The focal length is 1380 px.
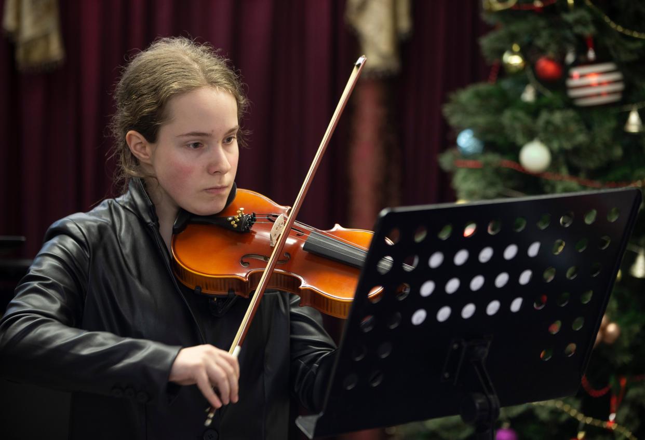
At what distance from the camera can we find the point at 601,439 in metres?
4.24

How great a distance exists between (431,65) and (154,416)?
3.19 metres

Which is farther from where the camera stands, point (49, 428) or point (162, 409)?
point (49, 428)

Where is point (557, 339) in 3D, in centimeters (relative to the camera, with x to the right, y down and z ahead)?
(37, 19, 216)

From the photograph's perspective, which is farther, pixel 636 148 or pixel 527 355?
pixel 636 148

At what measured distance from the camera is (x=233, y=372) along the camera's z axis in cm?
191

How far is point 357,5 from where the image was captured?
202 inches

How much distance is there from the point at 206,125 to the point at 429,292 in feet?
2.30

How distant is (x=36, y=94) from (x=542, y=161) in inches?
78.8

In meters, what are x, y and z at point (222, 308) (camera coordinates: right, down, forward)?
(-0.18, 0.16, 2.51)

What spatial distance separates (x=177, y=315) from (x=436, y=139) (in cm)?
309

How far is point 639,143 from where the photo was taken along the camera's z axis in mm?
4223

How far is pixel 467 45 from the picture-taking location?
17.6 ft

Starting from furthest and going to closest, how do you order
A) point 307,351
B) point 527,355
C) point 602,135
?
point 602,135, point 307,351, point 527,355

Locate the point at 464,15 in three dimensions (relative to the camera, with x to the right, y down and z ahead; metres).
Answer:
(0.55, -0.79, 5.36)

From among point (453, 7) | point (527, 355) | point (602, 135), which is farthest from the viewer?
point (453, 7)

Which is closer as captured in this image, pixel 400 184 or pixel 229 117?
pixel 229 117

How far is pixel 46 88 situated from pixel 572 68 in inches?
79.2

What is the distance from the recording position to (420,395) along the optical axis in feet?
6.61

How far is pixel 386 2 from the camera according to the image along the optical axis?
16.5 feet

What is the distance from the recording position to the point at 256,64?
522 cm

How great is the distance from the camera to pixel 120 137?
2697 millimetres

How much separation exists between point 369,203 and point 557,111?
4.53 feet
